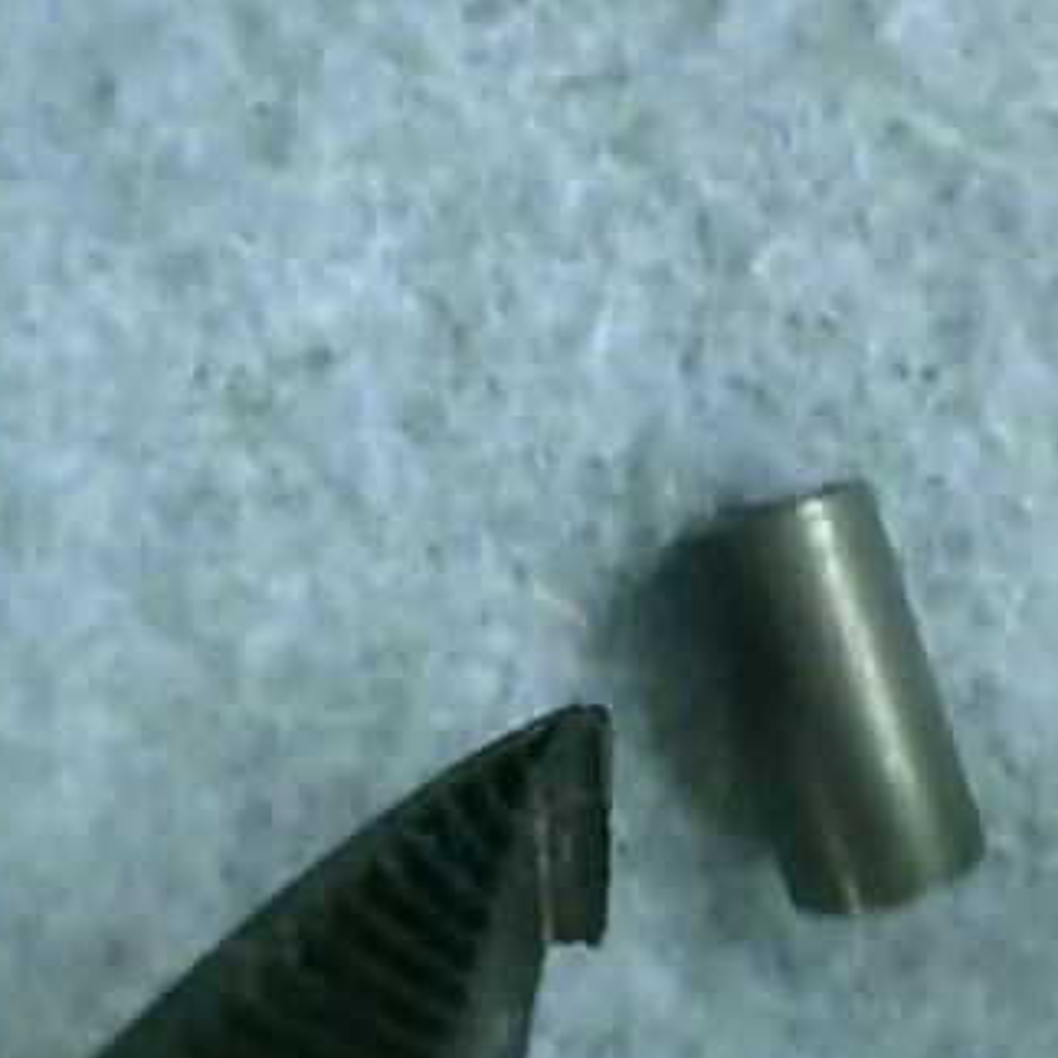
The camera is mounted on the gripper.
Q: What would the dark cylindrical sleeve measure tip to tip?
A: At its longest, the dark cylindrical sleeve measures roughly 3.4 centimetres.
Q: The dark cylindrical sleeve — how wide is it in reality?
A: From the image, the width of the dark cylindrical sleeve is estimated at 1.6 centimetres.
Q: Estimate how far from the lens the dark cylindrical sleeve is.
A: The z-distance from the camera to the dark cylindrical sleeve is 12.0 centimetres.
